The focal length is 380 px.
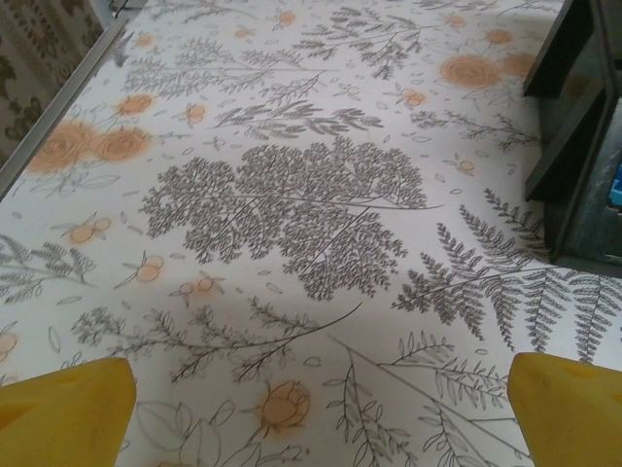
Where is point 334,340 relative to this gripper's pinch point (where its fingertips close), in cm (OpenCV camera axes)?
(0.7, 1.2, 7.1)

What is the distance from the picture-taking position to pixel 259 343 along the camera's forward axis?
16.5cm

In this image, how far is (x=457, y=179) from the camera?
0.214 meters

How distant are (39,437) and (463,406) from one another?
14.0 centimetres

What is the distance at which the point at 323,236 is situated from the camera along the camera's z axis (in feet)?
0.640

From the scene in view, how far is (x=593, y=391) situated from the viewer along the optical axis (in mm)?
69

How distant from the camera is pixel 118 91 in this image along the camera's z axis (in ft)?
0.882

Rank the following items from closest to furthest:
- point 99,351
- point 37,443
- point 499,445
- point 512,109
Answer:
point 37,443, point 499,445, point 99,351, point 512,109

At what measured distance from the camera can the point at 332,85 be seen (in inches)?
10.41

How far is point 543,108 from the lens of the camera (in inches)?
9.33

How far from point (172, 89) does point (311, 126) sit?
0.355ft

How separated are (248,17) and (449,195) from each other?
238mm

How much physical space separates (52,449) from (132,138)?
212mm

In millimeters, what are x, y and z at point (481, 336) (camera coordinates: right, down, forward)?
(73, 44, 164)

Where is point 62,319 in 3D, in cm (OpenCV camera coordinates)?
(-11.7, 4.0, 17.4)

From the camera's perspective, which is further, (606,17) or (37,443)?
(606,17)

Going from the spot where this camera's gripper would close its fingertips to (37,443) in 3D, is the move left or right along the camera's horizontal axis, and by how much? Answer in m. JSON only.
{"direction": "left", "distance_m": 0.049}

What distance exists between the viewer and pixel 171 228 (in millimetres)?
201

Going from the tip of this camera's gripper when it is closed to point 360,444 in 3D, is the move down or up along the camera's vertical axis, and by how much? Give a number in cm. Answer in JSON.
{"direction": "down", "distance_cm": 4.5}

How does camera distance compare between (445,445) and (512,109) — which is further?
(512,109)

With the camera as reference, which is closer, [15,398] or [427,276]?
[15,398]

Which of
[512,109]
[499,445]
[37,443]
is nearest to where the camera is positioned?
[37,443]

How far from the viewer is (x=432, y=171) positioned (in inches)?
8.57

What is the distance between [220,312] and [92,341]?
0.057m

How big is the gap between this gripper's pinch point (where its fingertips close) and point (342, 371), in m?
0.069

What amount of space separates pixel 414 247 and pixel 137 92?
8.68 inches

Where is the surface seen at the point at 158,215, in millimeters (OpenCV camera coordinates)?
(-85, -10, 206)
